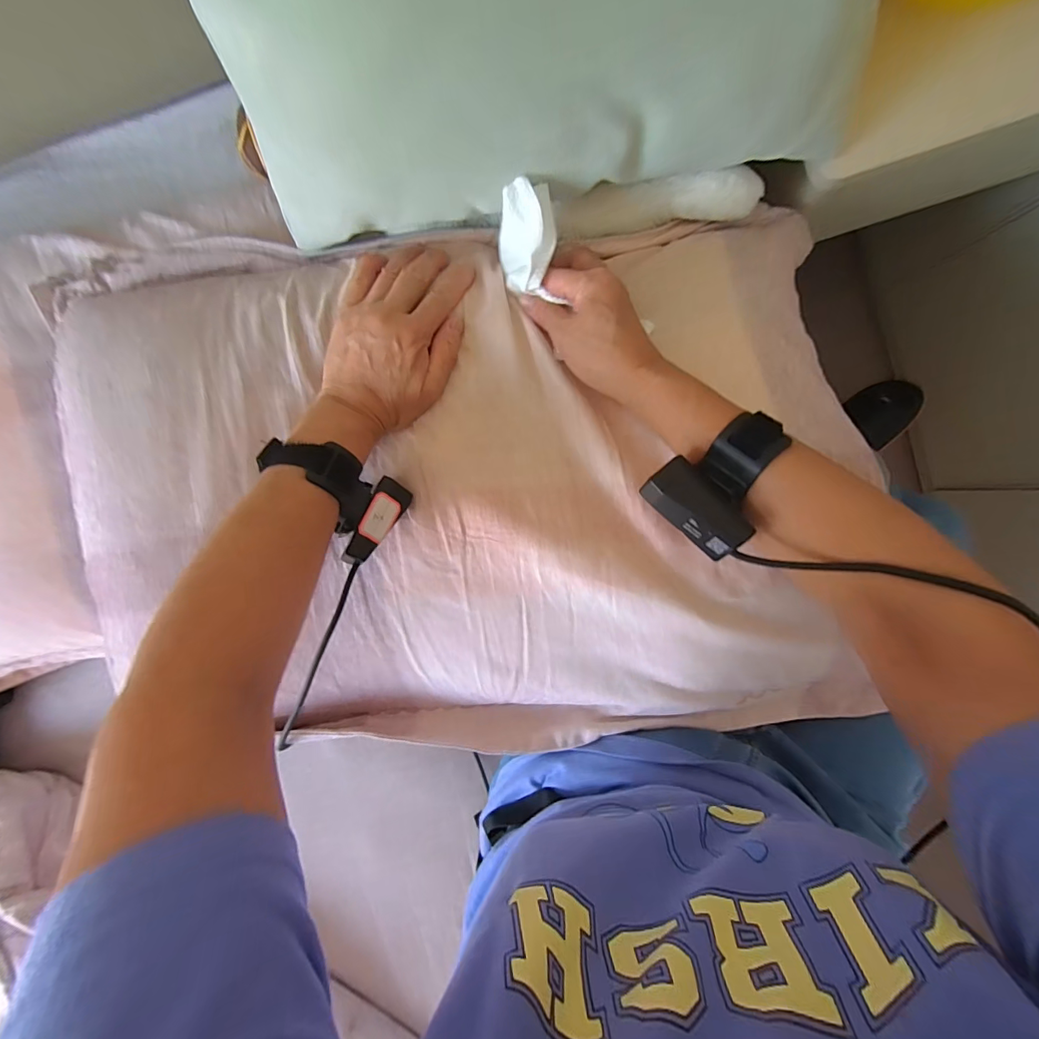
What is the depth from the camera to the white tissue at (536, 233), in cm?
33.8
